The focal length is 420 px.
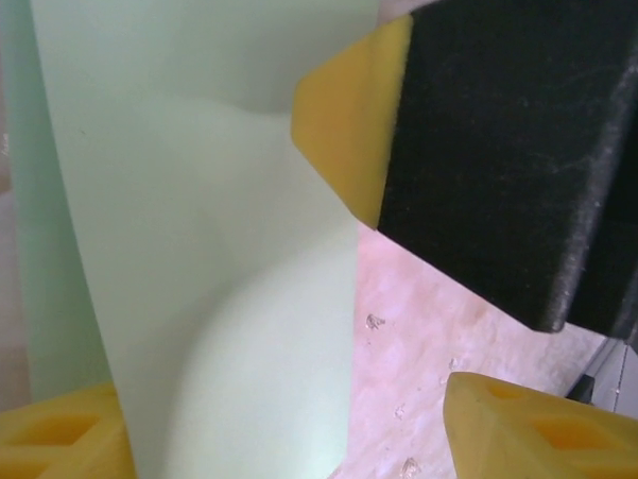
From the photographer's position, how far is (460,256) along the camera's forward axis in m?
0.064

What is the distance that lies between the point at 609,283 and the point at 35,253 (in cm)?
10.0

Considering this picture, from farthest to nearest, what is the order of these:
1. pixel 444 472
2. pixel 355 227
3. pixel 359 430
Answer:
pixel 444 472 > pixel 359 430 > pixel 355 227

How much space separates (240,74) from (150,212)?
0.132 feet

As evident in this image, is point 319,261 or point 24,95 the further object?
point 319,261

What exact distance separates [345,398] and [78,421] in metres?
0.106

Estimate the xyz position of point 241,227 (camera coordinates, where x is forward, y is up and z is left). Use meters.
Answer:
(0.111, 0.003, 0.021)

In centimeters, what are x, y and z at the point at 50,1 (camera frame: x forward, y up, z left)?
(7.3, 4.3, 4.8)

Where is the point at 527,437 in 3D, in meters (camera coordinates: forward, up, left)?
(0.065, -0.030, -0.032)

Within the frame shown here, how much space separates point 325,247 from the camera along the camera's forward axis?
13.5cm

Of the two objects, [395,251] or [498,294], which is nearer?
[498,294]

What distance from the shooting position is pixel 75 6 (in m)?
0.076

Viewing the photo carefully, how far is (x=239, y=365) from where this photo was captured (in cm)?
12.0

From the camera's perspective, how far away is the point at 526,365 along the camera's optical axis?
30.6 centimetres

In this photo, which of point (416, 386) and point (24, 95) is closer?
point (24, 95)

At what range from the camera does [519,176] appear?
5.6cm

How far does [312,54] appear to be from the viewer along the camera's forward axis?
11.6 centimetres

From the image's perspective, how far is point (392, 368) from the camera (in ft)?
0.583

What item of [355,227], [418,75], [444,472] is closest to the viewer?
[418,75]

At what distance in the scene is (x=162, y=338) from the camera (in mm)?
101

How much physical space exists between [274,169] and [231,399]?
6.7 centimetres

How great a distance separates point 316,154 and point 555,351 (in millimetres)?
357
